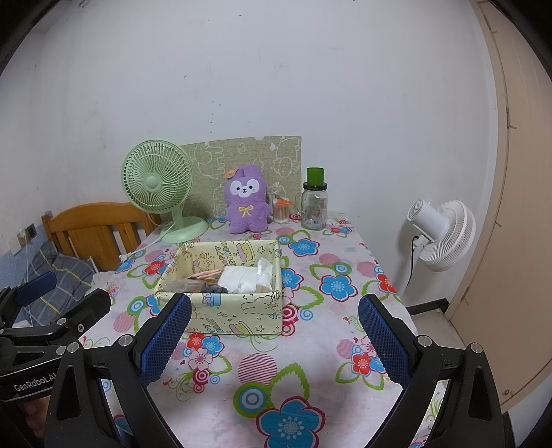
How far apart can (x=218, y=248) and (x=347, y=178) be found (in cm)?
53.1

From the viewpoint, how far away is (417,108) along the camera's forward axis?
0.562 metres

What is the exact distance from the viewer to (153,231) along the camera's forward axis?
744mm

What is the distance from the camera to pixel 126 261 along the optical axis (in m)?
0.523

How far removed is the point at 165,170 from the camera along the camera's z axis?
47.8 centimetres

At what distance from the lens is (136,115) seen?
1.873 feet

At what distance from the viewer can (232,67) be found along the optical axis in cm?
52.3

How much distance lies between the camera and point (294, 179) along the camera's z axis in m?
0.713

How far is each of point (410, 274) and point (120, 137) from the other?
1.262 m

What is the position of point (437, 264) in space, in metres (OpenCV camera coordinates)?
(0.572, 0.101, 0.581)

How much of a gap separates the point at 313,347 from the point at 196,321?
18.9 cm

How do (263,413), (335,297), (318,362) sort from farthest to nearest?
(335,297)
(318,362)
(263,413)

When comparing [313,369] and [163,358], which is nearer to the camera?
[163,358]

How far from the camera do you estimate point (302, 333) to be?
0.322 m

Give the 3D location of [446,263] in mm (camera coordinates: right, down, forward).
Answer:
(590, 95, 548)

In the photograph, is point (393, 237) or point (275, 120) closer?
point (275, 120)

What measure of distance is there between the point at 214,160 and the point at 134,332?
579mm

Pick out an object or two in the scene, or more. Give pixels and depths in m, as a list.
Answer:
- purple plush toy [246,203]: 0.626 m
- green desk fan [159,186]: 0.489 m
- white floor fan [438,234]: 0.592 m
- yellow cartoon-print box [238,317]: 0.292 m
